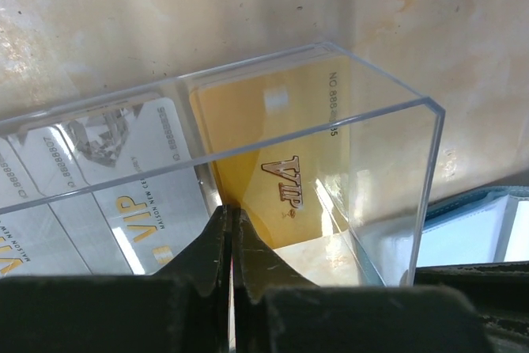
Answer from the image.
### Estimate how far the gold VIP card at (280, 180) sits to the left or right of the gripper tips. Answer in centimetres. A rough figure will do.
2 right

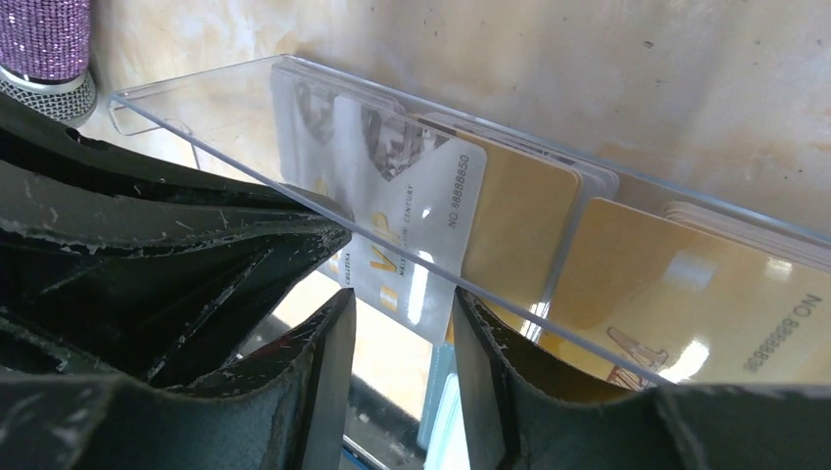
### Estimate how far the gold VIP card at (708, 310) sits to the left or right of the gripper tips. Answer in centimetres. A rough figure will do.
7 right

